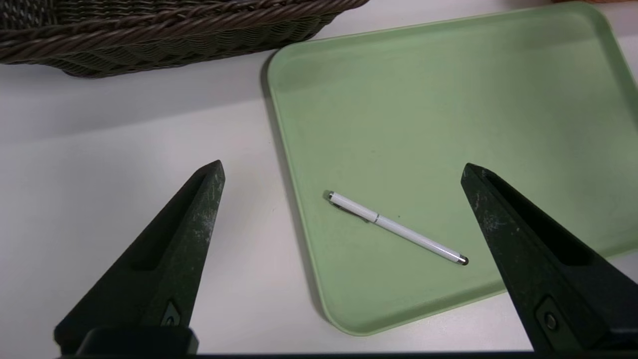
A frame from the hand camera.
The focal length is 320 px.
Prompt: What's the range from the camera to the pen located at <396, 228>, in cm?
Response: 28.3

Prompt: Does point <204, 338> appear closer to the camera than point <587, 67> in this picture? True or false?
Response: True

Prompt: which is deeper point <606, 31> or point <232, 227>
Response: point <606, 31>

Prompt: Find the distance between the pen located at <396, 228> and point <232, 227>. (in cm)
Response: 14.3

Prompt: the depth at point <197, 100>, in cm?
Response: 29.5

